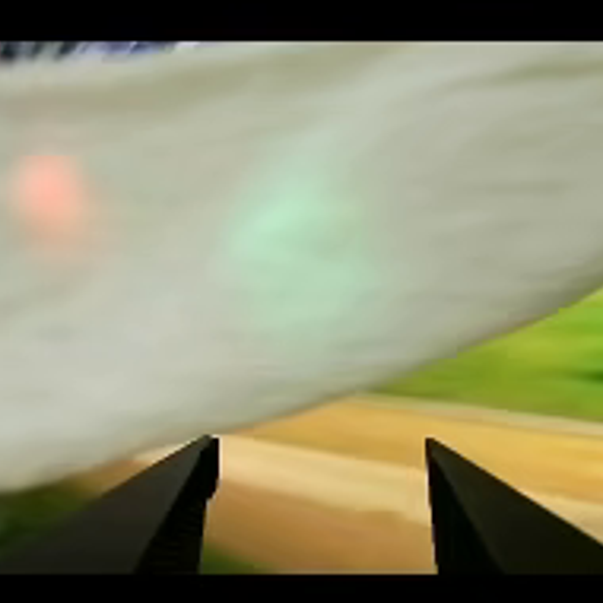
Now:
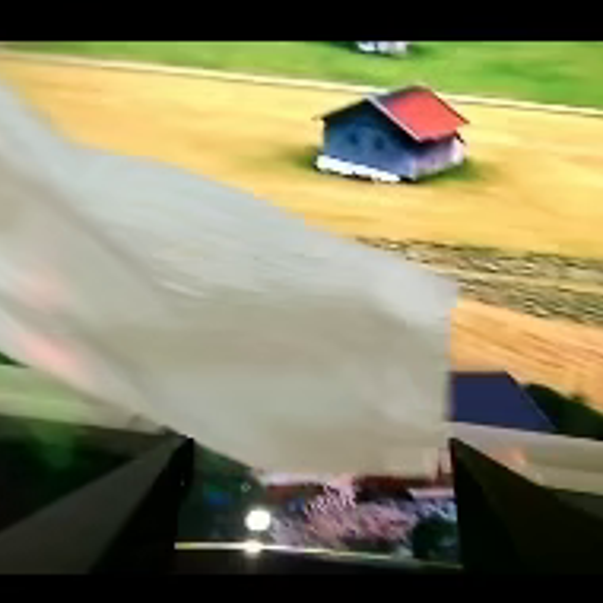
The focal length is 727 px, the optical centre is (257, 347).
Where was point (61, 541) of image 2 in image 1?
on the gripper
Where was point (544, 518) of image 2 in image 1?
on the gripper
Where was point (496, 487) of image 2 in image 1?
on the gripper
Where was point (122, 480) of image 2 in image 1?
on the gripper
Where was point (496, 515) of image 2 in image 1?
on the gripper
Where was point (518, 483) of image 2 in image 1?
on the gripper
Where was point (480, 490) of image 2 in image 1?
on the gripper
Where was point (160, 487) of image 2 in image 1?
on the gripper
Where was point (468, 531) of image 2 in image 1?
on the gripper
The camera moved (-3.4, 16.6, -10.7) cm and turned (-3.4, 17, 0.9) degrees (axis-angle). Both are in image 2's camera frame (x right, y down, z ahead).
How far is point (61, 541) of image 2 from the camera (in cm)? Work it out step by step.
Match in image 1: it moves with the camera, so can't triangulate
Estimated depth ≈ 11.2 cm
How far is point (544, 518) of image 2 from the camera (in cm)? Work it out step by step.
Match in image 1: it moves with the camera, so can't triangulate
Estimated depth ≈ 12.2 cm
